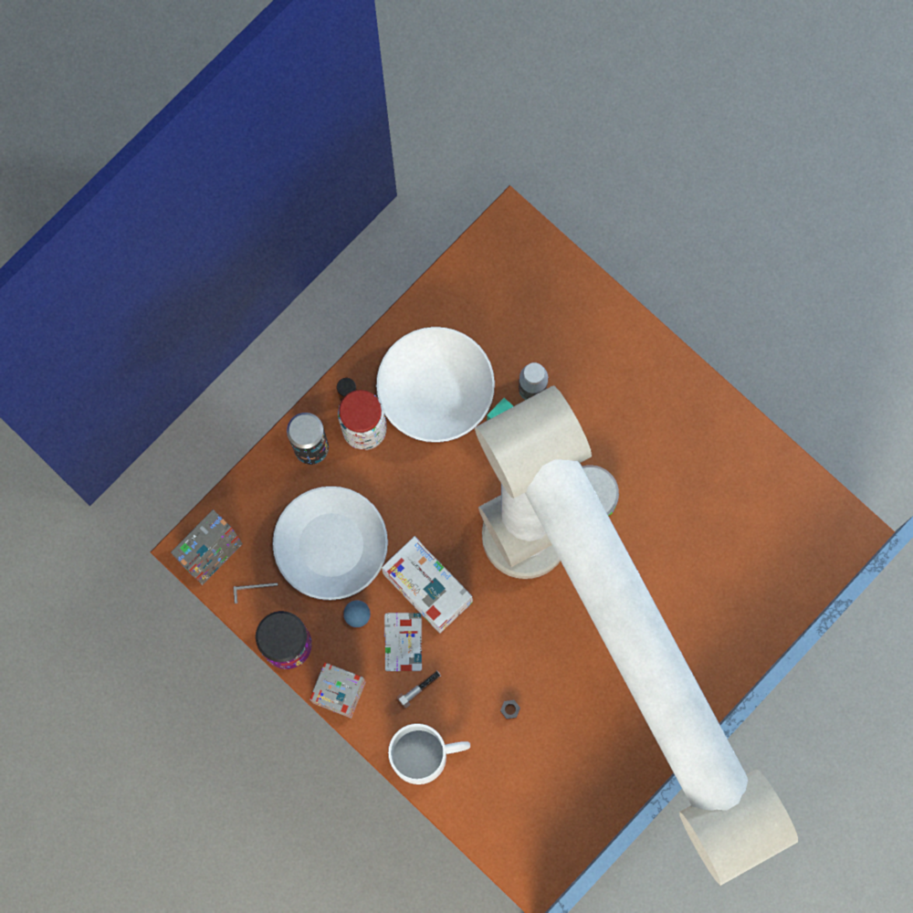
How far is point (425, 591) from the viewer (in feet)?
10.63

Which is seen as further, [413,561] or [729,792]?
[413,561]

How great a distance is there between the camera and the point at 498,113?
13.709ft

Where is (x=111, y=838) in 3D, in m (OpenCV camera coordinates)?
(-0.609, 0.675, 3.927)

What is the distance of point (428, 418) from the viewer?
11.019 ft

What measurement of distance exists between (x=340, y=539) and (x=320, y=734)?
0.74 m

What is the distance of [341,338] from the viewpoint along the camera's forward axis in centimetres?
409.8

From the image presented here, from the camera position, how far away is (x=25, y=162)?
4168 mm

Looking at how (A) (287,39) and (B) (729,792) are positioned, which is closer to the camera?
(B) (729,792)

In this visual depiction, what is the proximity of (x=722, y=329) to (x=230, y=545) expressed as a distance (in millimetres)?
1223

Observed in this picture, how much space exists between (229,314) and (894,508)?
124.6 centimetres

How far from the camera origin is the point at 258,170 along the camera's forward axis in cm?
339.0

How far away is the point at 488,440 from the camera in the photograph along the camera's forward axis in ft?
8.62

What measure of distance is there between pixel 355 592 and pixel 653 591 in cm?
44.2

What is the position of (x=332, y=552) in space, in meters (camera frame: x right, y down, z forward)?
(-0.185, 0.144, 3.322)

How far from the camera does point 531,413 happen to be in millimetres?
2636

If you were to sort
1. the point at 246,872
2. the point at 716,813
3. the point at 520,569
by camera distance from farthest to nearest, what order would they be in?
1. the point at 246,872
2. the point at 520,569
3. the point at 716,813
